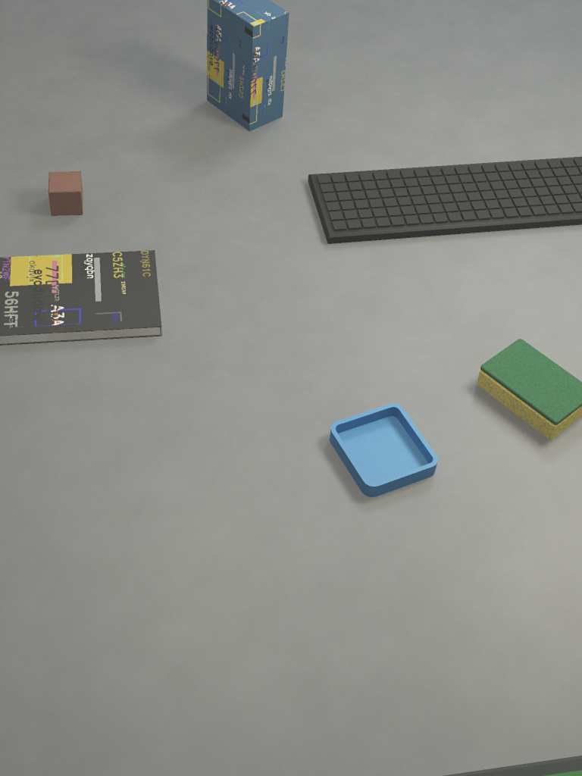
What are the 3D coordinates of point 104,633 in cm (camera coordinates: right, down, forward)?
(-17.0, 22.4, 101.6)

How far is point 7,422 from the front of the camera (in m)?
1.177

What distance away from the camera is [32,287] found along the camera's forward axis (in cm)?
129.6

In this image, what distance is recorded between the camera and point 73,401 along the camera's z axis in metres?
1.203

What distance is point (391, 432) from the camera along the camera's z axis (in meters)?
1.195

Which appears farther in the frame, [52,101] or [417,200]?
[52,101]

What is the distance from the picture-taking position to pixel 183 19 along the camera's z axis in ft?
5.747

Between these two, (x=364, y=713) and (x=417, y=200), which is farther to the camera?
(x=417, y=200)

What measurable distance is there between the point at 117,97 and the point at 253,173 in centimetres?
25.7

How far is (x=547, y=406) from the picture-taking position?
1.196 meters

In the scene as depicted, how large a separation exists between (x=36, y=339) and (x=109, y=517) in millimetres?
261

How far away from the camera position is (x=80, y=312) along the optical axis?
4.177ft

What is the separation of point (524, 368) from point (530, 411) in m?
0.055

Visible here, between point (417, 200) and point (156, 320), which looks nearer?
point (156, 320)

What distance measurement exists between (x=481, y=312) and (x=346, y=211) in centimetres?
22.6

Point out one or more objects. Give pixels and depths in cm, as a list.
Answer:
- block (65, 193): 138.5 cm
- box (247, 60): 148.2 cm

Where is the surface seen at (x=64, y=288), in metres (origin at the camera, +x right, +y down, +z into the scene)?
(-0.264, -0.116, 1.299)

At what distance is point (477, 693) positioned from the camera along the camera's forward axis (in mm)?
997
